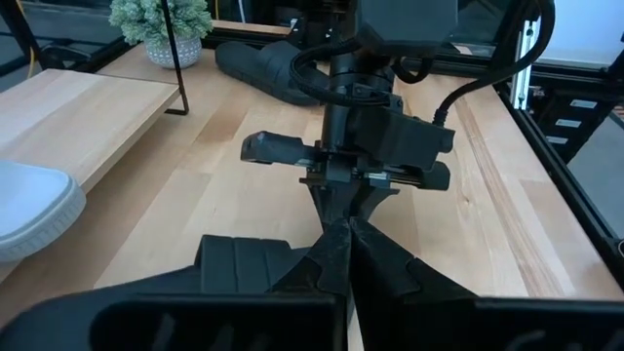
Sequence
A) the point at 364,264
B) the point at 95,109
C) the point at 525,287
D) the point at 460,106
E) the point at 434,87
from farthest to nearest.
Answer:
the point at 434,87
the point at 460,106
the point at 95,109
the point at 525,287
the point at 364,264

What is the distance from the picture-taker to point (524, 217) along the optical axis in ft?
1.174

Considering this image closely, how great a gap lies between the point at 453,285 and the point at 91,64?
674mm

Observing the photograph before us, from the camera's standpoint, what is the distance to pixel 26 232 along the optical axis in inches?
8.51

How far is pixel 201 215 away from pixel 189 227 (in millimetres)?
18

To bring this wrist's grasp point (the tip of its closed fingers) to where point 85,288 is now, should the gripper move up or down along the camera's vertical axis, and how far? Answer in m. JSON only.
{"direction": "down", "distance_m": 0.073}

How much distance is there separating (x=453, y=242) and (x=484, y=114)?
31.0 centimetres

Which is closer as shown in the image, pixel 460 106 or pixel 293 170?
pixel 293 170

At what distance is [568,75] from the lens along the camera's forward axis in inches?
25.10

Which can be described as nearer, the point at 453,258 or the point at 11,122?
the point at 453,258

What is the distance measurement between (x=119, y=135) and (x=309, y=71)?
30.2 centimetres

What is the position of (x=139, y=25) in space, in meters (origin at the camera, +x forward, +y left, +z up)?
(0.499, 0.279, 0.245)

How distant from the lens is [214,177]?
373 millimetres

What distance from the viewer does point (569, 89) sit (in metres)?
0.637

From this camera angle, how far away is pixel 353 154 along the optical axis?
9.95 inches

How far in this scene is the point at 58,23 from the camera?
2963 mm

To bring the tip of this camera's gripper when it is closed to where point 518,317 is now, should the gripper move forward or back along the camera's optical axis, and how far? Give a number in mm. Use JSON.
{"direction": "back", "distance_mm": 75}

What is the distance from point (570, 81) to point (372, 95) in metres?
0.620

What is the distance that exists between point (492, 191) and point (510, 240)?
76mm

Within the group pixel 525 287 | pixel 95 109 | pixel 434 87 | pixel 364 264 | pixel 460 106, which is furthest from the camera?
pixel 434 87

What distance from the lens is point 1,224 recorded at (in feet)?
0.720

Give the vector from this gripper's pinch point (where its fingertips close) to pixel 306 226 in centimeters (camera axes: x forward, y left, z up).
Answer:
(21.9, 1.8, -3.0)

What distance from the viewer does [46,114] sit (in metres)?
0.364

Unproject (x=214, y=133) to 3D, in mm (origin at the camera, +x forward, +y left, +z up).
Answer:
(440, 141, 64)

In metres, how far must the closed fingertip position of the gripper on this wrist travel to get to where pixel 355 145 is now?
0.148

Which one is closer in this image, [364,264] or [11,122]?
[364,264]

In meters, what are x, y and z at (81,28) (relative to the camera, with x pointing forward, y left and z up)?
(2.939, 2.197, 1.415)
